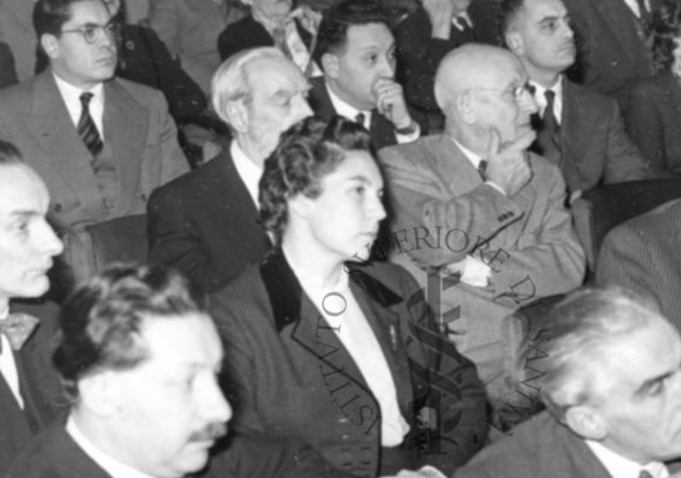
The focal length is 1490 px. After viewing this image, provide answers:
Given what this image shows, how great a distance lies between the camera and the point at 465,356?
3660mm

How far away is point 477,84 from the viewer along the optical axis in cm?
408

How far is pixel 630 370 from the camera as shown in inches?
86.5

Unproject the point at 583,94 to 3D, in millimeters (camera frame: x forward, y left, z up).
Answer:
(5117, -835, 497)

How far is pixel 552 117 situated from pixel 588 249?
1.17m

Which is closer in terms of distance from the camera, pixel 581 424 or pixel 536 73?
pixel 581 424

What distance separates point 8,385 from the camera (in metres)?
2.72

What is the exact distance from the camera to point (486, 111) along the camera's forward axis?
13.3 feet

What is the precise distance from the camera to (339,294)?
10.1 ft

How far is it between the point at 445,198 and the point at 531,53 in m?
1.35

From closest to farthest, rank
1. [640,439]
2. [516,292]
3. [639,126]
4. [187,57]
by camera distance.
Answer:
1. [640,439]
2. [516,292]
3. [639,126]
4. [187,57]

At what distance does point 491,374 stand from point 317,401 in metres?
0.91

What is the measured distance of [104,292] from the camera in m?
2.01

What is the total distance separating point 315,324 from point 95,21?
2.33 metres

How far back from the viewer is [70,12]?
5037 millimetres

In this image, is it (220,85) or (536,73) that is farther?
(536,73)

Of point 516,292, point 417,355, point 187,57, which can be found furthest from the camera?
point 187,57

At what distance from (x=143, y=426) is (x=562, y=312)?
2.30 ft

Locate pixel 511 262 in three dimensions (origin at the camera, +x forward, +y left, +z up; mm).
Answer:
(3856, -444, -59)

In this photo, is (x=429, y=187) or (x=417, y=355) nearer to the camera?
(x=417, y=355)

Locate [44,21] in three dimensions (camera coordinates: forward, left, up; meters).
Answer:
(5.10, 0.99, 0.72)

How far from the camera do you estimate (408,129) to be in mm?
4910

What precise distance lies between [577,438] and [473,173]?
5.94 feet
